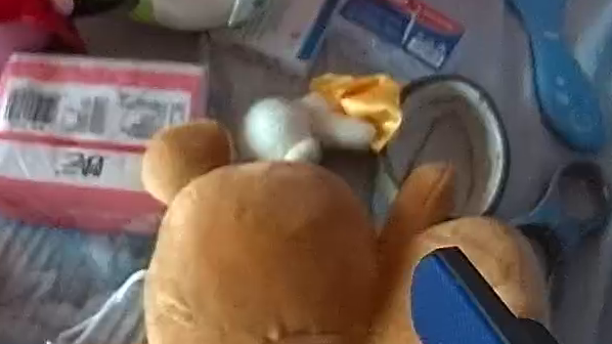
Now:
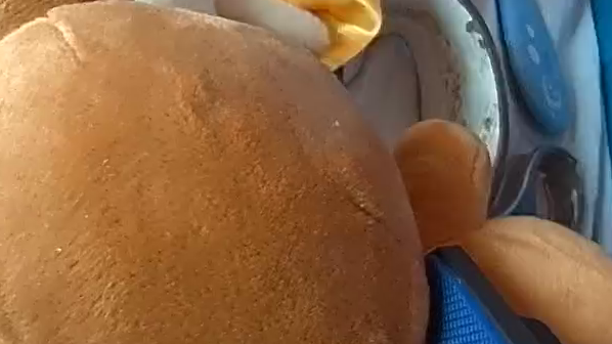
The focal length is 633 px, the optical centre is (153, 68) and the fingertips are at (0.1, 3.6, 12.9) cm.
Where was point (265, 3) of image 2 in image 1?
[337, 122]
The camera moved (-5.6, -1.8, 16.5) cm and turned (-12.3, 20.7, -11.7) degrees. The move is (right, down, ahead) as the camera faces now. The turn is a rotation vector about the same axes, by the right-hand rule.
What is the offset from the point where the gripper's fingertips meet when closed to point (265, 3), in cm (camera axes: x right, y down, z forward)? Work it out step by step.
In image 1: (337, 122)
Lens distortion: small
Without the rotation = (337, 122) rotated by (12.3, -20.7, 11.7) degrees = (104, -3)
Parallax in x = 104 − 265 = -161 px
Pixels from centre = 104 − 153 = -49 px
Depth = (focal length × move right − pixels from centre × move ahead) / parallax = (633 × (-5.6) − (-49) × 16.5) / (-161) = (-3544.8 − (-808.5)) / (-161) = -2736.3 / (-161) = 17.0 cm
Right of the camera = (x − centre x) × depth / focal length = (265 − 153) × 17.0 / 633 = 3.0 cm
Down from the camera = (y − centre y) × depth / focal length = (3 − 68) × 17.0 / 633 = -1.7 cm
From the fingertips = (right, down, depth) − fingertips = (3.0, -1.7, 17.0) − (0.1, 3.6, 12.9) = (2.9, -5.3, 4.1) cm
Between the fingers? no
